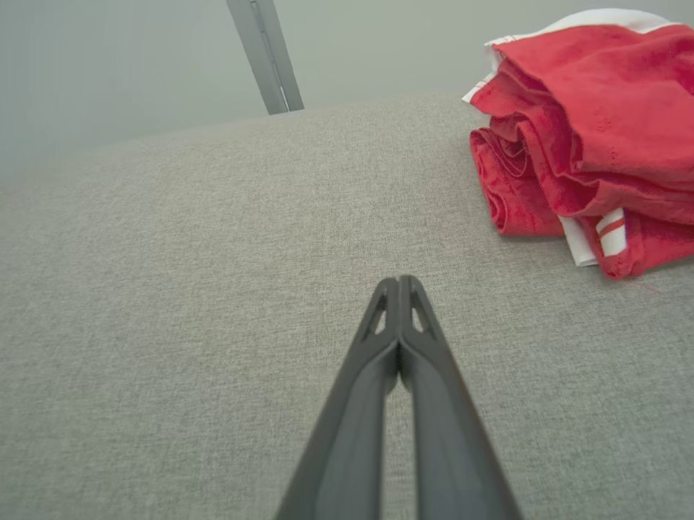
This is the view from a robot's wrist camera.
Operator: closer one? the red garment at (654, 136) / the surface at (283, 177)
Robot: The red garment at (654, 136), I think.
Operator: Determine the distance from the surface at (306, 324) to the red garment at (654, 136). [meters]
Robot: ~0.180 m
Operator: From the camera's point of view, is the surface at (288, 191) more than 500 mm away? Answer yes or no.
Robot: no
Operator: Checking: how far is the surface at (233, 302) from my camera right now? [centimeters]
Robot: Maybe 20.4 cm.
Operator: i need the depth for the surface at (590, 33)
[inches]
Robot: About 7.6 in from the camera.
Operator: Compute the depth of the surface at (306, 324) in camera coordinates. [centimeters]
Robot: Maybe 18.4 cm.
